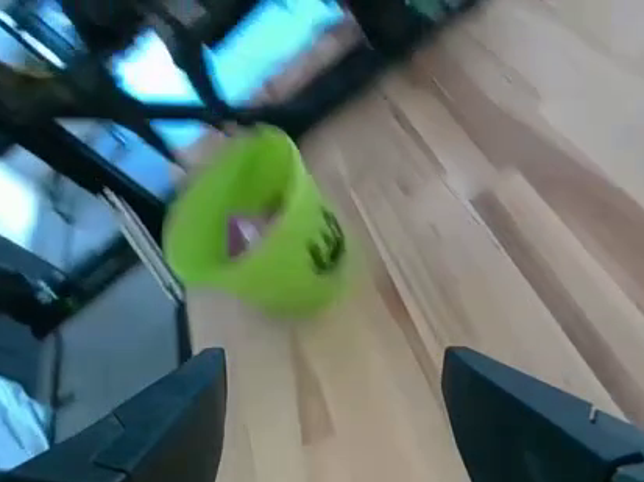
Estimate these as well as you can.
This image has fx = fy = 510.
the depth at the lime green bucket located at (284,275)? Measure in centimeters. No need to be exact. 41 centimeters
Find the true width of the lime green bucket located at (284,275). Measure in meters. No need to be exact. 0.13 meters
